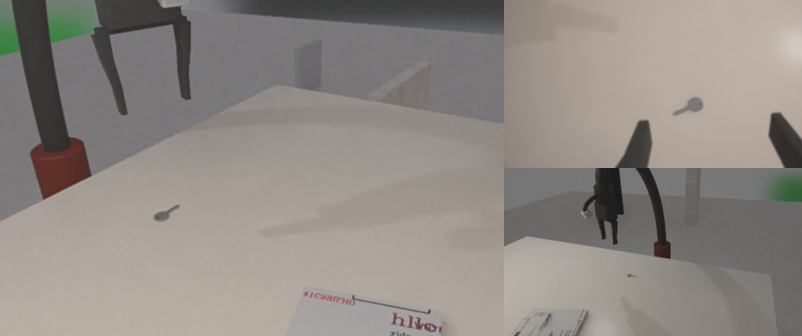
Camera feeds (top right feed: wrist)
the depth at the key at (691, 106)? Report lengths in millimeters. I'd say 316 mm.
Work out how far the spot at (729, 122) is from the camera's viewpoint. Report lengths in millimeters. I'd say 321 mm.
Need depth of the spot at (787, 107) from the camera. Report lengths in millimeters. I'd estimate 302 mm.
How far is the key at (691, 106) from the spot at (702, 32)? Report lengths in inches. Around 3.9 in.
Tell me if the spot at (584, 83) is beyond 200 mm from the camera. Yes.
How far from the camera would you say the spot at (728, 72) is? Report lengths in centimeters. 29.7 cm, roughly.
